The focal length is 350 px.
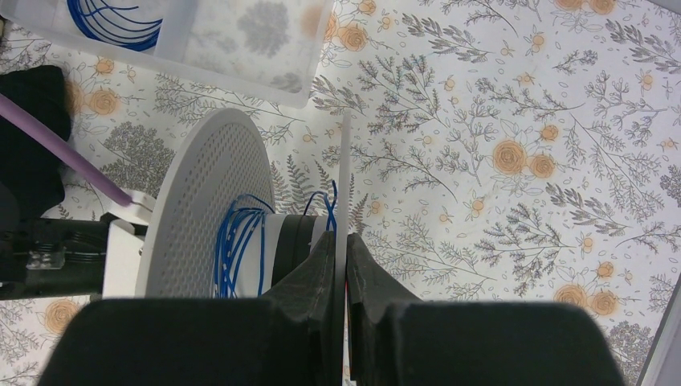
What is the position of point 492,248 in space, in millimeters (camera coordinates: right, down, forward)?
(171, 59, 397)

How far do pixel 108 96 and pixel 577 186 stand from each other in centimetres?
53.9

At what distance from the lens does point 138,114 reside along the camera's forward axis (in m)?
0.378

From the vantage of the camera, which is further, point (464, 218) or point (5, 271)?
point (464, 218)

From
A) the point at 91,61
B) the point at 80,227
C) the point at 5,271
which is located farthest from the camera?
the point at 91,61

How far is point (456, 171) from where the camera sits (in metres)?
0.394

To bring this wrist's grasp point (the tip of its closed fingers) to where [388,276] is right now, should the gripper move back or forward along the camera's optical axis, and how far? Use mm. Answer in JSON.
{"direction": "back", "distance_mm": 55}

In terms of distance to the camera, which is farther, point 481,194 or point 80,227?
point 481,194

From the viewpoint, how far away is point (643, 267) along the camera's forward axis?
40.5 centimetres

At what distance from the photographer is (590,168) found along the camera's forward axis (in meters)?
0.401

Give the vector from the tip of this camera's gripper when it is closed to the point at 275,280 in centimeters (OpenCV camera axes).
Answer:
(-3.2, 2.2, 1.7)

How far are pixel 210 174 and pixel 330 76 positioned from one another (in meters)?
0.266

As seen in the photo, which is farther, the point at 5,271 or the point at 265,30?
the point at 265,30

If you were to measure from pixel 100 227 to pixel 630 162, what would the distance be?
1.783 ft

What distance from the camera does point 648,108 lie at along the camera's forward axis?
1.322 feet

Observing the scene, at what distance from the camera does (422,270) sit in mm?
394

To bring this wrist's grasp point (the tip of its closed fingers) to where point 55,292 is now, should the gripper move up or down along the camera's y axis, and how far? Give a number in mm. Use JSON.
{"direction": "down", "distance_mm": 48}

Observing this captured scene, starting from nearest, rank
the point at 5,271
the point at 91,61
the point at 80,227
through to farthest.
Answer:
the point at 5,271 < the point at 80,227 < the point at 91,61

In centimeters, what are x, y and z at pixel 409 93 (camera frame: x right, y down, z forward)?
(7.4, -11.6, 39.1)

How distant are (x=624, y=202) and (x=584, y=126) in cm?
10.1

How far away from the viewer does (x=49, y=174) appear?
1.109ft

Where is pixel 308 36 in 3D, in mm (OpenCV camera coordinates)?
(-39, -178, 384)

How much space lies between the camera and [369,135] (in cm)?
39.0

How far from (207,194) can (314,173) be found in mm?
237

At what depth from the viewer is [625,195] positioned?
403 millimetres

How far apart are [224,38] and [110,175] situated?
196mm

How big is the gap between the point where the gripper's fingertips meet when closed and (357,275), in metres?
0.056
